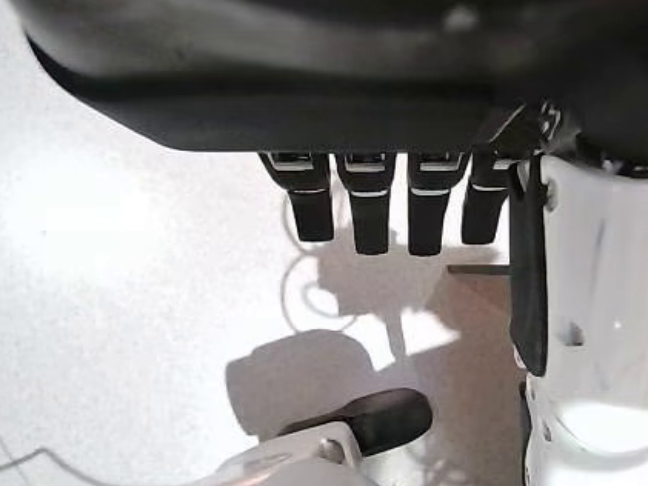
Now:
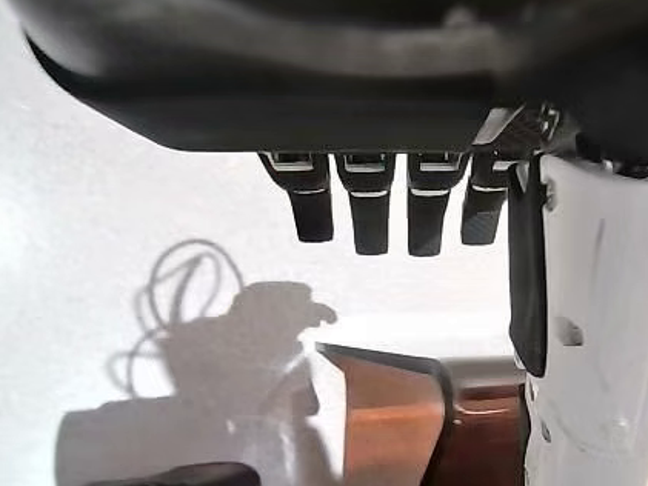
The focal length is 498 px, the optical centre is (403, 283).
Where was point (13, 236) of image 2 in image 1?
[165, 222]
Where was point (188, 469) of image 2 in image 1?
[364, 400]
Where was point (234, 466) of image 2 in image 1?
[403, 392]
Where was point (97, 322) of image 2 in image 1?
[254, 284]
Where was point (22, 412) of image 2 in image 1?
[218, 373]
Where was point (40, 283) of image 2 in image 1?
[199, 260]
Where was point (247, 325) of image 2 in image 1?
[383, 260]
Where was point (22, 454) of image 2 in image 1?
[228, 407]
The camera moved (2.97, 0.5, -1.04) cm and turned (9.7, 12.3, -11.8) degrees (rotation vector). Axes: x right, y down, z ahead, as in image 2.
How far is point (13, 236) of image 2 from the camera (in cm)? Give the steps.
Match in image 1: (165, 222)
Lens distortion: small
Corrected for the turn = (165, 222) rotated by (-9.7, -12.3, 11.8) degrees = (34, 239)
Parallax in x = 34 - 13 = 21 px
Pixels from centre = 34 - 403 = -369 px
Depth = (focal length · move right - pixels from centre · move ahead) / parallax = (498 · 2.97 - (-369) · (-1.04)) / 21 = (1479.06 - 383.76) / 21 = 1095.3 / 21 = 52.2 cm
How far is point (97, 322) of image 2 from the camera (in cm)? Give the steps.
Match in image 1: (254, 284)
Lens distortion: small
Corrected for the turn = (254, 284) rotated by (-9.7, -12.3, 11.8) degrees = (120, 327)
Parallax in x = 120 - 97 = 23 px
Pixels from centre = 120 - 403 = -283 px
Depth = (focal length · move right - pixels from centre · move ahead) / parallax = (498 · 2.97 - (-283) · (-1.04)) / 23 = (1479.06 - 294.32) / 23 = 1184.74 / 23 = 51.5 cm
